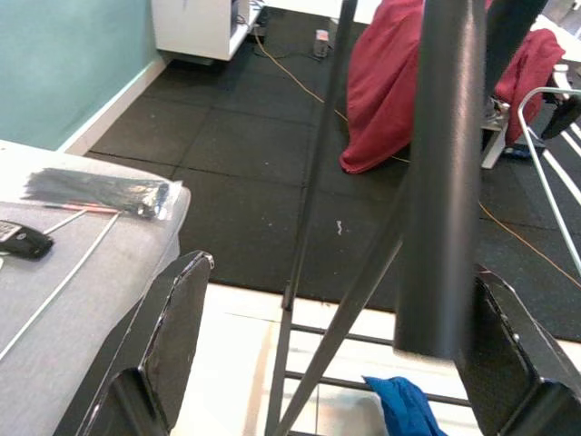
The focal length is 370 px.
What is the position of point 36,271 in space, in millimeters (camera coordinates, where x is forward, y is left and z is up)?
(522, 369, -81)

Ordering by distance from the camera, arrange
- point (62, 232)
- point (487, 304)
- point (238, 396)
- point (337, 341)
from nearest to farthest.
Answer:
point (487, 304) < point (337, 341) < point (62, 232) < point (238, 396)

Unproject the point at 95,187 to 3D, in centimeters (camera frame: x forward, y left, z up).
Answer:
(65.1, 35.3, 4.8)

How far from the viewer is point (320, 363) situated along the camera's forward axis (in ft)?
1.24

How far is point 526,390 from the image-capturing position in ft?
0.22

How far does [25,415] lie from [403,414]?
0.59 meters

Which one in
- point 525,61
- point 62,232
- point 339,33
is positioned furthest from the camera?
point 525,61

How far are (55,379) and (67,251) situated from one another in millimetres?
190

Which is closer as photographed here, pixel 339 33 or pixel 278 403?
pixel 339 33

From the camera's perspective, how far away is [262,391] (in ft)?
2.56

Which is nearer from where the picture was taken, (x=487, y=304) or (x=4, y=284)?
(x=487, y=304)

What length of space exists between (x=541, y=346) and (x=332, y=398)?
82.0 centimetres

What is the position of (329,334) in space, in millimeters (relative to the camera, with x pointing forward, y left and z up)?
(353, -33, -115)

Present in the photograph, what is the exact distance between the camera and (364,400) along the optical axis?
0.80 metres

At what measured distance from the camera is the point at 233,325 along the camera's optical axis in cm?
87.1

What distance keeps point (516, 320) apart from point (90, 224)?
64.8 centimetres

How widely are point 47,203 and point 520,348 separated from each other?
0.71 meters

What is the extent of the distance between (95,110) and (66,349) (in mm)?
994

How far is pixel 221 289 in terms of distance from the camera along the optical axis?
93.1 centimetres

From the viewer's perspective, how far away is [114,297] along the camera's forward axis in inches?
21.14

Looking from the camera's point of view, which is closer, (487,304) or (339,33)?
(487,304)

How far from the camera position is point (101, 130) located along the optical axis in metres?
1.25

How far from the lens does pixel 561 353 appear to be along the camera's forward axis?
0.227 ft
